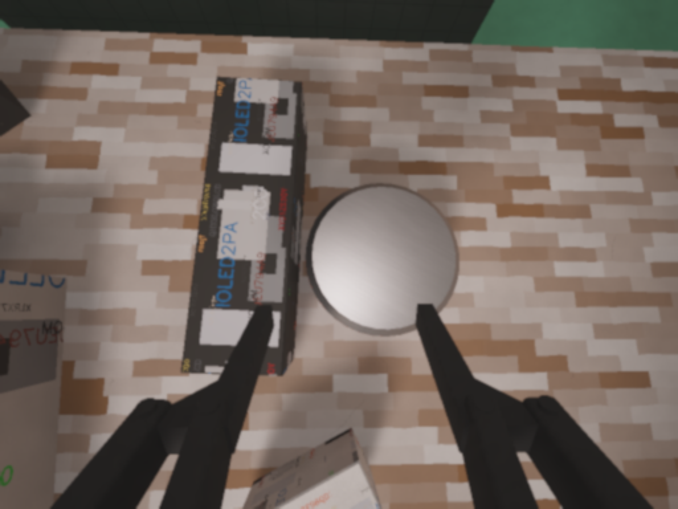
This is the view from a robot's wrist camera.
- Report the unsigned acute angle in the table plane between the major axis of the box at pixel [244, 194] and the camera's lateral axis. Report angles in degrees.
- Approximately 88 degrees
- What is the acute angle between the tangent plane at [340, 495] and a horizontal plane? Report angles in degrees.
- Approximately 0 degrees
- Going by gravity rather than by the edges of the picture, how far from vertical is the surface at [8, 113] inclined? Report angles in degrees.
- Approximately 0 degrees
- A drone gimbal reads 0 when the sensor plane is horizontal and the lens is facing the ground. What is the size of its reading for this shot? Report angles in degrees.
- Approximately 11 degrees
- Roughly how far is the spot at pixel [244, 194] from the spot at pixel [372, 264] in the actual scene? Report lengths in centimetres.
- Approximately 7 cm
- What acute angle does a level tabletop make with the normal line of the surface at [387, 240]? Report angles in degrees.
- Approximately 90 degrees
